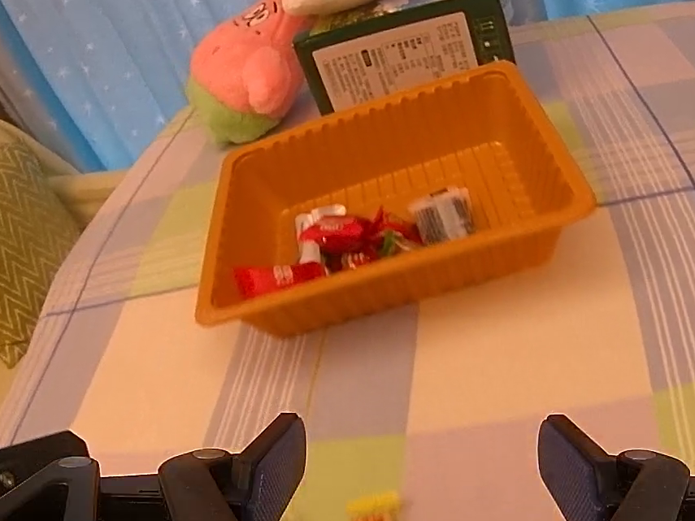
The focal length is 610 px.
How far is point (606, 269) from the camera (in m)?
0.407
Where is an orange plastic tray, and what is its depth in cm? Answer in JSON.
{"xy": [475, 131], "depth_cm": 53.1}
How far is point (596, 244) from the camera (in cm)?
42.7
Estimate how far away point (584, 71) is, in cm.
61.3
